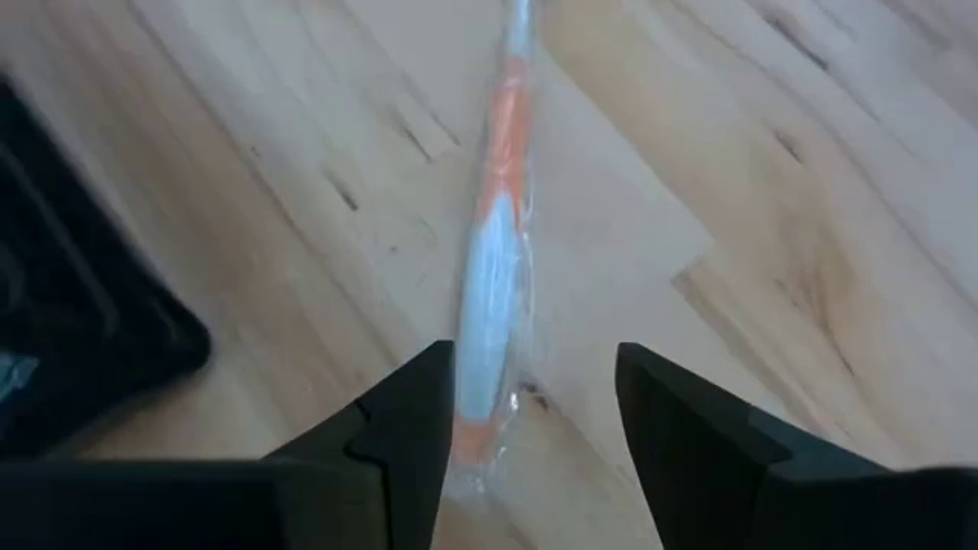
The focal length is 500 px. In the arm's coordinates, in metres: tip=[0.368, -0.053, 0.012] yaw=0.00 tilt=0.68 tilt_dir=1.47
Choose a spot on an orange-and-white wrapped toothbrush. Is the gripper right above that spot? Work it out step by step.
Orange-and-white wrapped toothbrush: at (497, 275)
Spot straight below the gripper: (520, 374)
Offset right in the image ≈ -0.006 m
Offset up in the image ≈ 0.027 m
Image right, in the arm's axes = (cos(yaw), sin(yaw)) = (cos(0.00), sin(0.00)) = (1.000, 0.000)
Image up, in the arm's axes = (-sin(yaw), cos(yaw)) = (0.000, 1.000)
Move = offset right × image right + offset up × image up = -0.006 × (1.000, 0.000) + 0.027 × (0.000, 1.000) = (-0.006, 0.027) m
Goal = tip + move = (0.368, -0.053) + (-0.006, 0.027) = (0.362, -0.026) m
Length of the move = √((-0.006)² + 0.027²) = 0.028 m
Lined up (within 0.02 m)? 0.028 ≥ 0.02, so no
